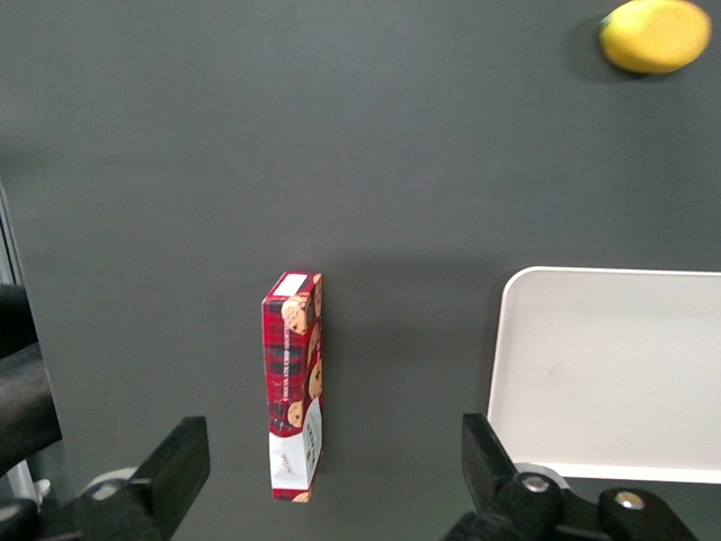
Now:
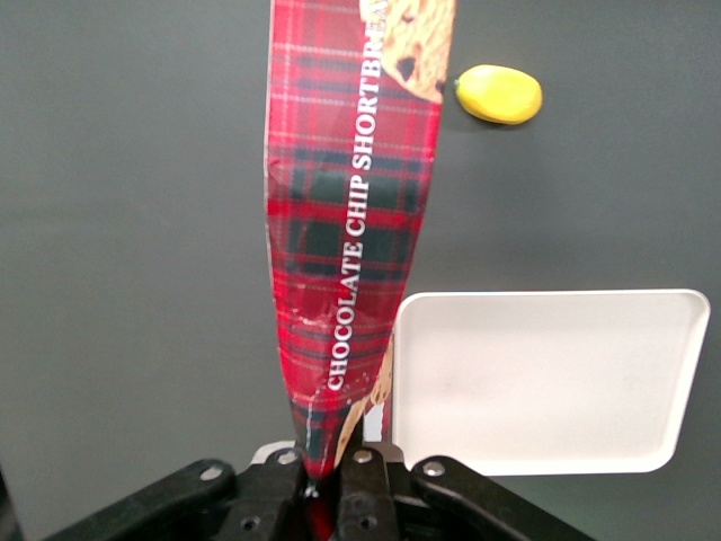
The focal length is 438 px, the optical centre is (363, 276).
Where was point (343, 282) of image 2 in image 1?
moved
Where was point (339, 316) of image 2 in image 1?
moved
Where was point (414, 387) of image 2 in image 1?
[514, 374]
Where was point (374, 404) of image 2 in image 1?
moved
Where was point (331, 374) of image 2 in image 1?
moved
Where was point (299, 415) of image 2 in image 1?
moved
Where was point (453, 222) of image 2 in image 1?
[576, 188]
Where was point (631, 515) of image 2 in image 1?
out of view
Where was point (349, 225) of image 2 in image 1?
moved
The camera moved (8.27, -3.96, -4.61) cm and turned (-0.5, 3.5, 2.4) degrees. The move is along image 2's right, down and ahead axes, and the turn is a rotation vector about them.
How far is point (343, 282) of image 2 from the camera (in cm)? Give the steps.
Same point in image 1: it moved, so can't triangulate
Depth ~ 10.5 cm
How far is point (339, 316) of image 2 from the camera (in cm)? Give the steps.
Same point in image 1: it moved, so can't triangulate
Depth ~ 10.7 cm
